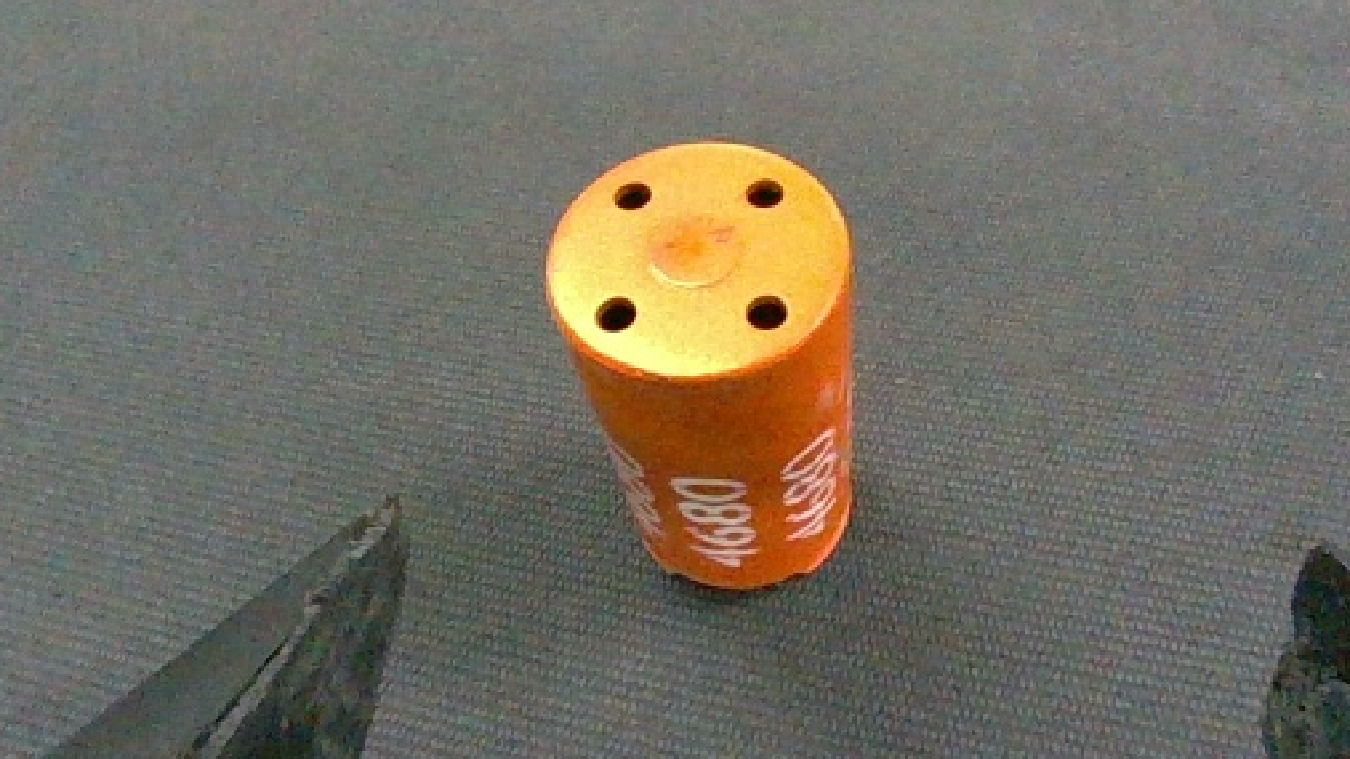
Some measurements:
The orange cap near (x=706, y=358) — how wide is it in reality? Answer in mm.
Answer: 43
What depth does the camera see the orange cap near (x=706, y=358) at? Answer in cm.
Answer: 15.1
